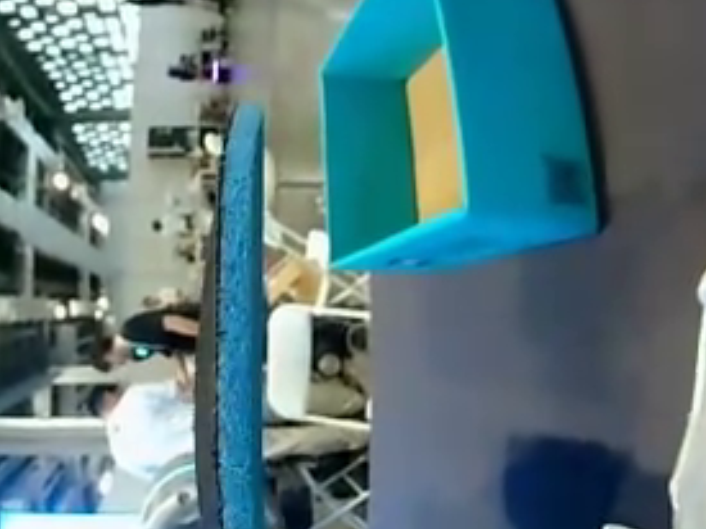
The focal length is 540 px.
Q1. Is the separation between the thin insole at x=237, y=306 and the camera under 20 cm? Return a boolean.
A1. true

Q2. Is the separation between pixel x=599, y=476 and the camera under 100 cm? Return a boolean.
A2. true

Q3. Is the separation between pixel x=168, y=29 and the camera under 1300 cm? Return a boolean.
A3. true

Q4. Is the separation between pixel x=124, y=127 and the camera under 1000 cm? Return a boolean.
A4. true

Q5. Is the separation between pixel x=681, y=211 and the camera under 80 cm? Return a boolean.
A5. true

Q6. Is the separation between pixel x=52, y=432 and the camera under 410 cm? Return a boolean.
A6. false

